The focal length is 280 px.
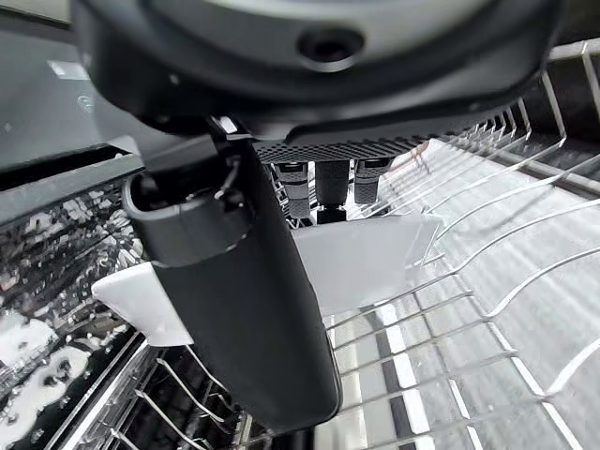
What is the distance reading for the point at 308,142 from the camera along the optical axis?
6.4cm

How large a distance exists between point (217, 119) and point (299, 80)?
0.017 m

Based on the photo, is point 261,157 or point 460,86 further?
point 261,157

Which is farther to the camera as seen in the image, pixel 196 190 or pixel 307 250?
pixel 307 250

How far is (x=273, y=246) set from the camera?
0.067m

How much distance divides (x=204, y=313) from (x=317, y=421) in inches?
2.64

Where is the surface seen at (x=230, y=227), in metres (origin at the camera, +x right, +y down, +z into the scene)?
(-0.014, -0.001, 0.058)

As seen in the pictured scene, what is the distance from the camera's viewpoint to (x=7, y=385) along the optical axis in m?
0.136

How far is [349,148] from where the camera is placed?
0.262 ft

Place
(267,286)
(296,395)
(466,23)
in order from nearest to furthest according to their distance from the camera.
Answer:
(466,23), (267,286), (296,395)

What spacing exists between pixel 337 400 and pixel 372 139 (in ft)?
0.300

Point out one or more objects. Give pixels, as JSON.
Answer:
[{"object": "plate", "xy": [366, 258]}]

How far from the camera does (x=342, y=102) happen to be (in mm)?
49

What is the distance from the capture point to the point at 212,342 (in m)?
0.071

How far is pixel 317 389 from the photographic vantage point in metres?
0.093

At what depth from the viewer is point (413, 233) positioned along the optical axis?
115mm

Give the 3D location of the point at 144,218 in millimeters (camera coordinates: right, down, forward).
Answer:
(-30, -3, 54)

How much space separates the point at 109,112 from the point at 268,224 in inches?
3.96
